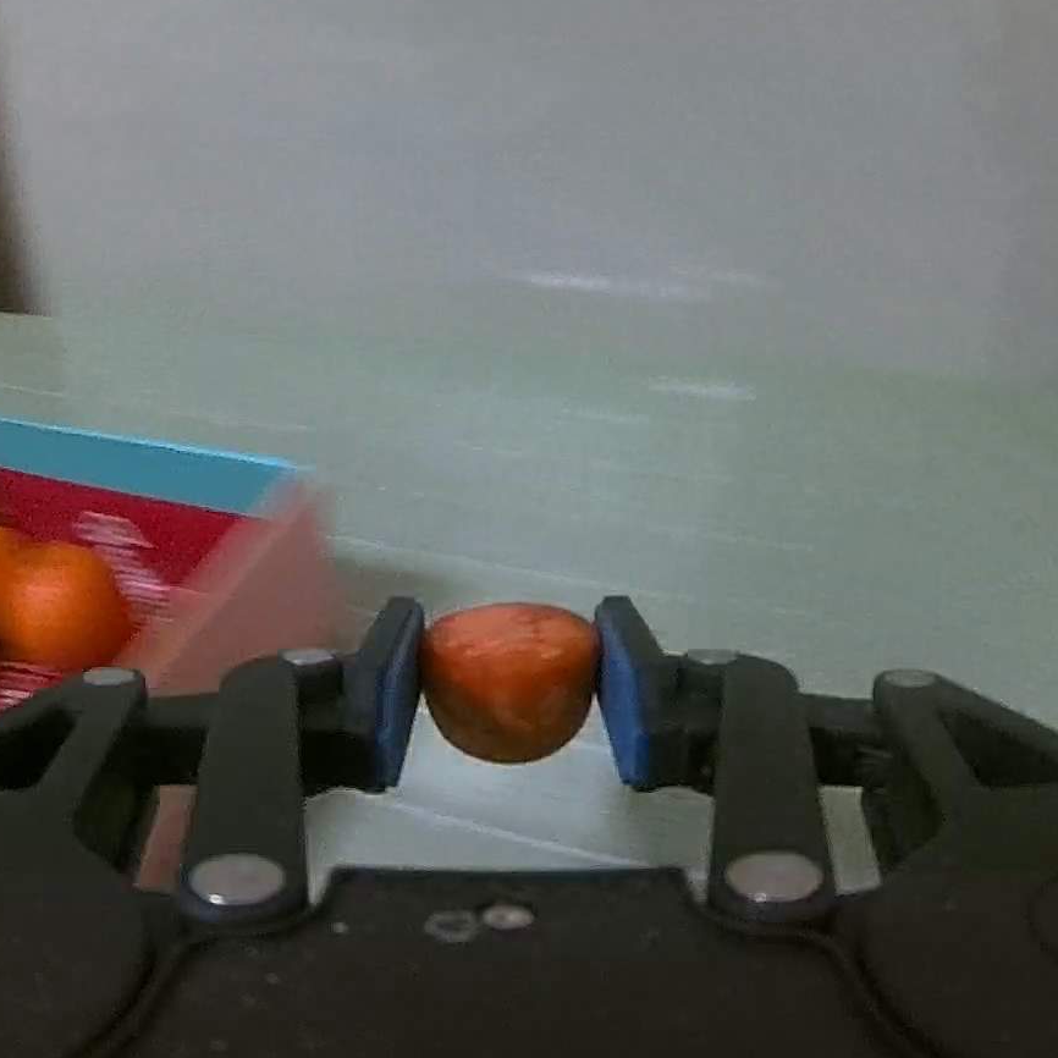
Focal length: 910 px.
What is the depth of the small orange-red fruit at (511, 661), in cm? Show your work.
Physical size ≈ 2.2 cm
Opposite edges: (511, 602), (511, 765)
Apparent size = 765 - 602 = 163 px
Depth = focal length × physical size / apparent size = 910 × 2.2 / 163 = 12.3 cm
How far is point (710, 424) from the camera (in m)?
0.37
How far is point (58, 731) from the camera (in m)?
0.08
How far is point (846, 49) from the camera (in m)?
0.37
